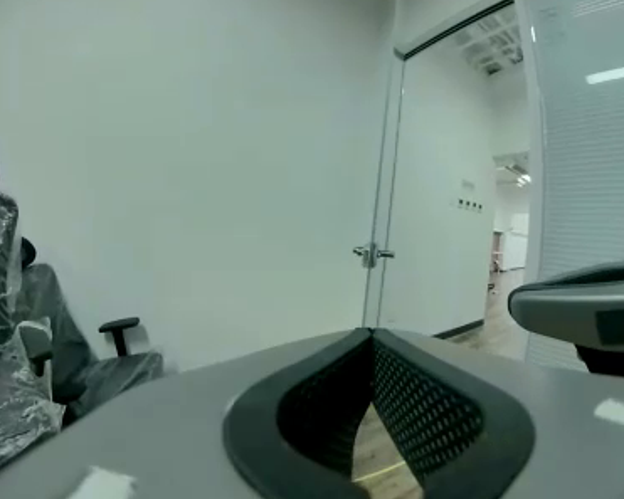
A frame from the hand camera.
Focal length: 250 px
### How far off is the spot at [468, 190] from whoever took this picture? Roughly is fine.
203 centimetres

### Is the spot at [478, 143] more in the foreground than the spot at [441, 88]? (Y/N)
N

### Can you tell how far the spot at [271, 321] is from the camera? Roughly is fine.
146 centimetres

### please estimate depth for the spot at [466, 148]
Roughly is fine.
197 centimetres

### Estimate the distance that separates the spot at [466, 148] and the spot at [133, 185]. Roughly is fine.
253 centimetres

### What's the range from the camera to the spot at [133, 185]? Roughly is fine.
109 centimetres

